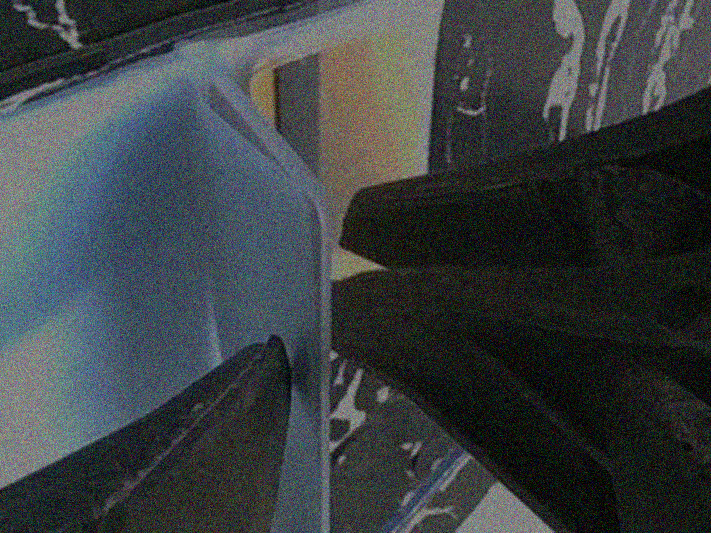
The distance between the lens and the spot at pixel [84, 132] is 14.9 centimeters.
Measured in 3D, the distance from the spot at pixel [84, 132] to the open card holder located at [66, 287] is 2.8 centimeters.
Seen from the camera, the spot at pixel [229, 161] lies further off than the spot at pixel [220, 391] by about 3.6 centimeters.
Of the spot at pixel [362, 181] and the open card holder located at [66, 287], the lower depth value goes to the open card holder located at [66, 287].
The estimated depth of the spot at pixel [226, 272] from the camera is 17.5 centimeters.
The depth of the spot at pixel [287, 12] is 18.2 centimeters.
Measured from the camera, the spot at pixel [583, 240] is 17.5 centimeters away.
